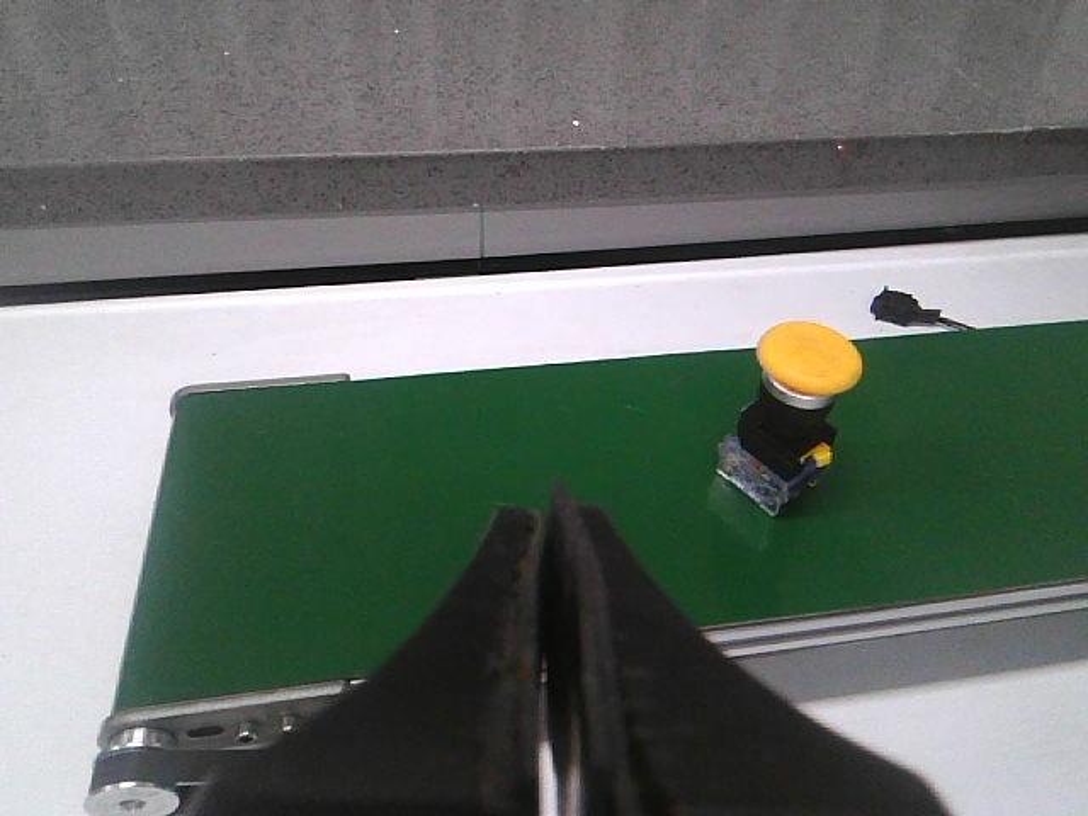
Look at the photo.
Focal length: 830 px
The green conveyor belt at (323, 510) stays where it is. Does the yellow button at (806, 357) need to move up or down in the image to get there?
down
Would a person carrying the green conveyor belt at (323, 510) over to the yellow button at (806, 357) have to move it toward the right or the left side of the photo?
right
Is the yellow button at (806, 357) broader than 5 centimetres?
no
